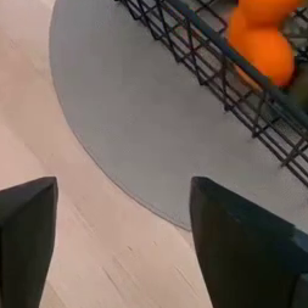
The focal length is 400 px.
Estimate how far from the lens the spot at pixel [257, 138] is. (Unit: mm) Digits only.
314

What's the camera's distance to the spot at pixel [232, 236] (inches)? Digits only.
3.2

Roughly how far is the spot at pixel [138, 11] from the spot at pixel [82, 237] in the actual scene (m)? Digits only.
0.204

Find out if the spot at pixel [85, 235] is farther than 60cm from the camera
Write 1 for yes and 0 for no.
0

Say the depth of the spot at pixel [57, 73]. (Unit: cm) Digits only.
33.3

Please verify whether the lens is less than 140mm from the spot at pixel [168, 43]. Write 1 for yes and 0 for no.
0

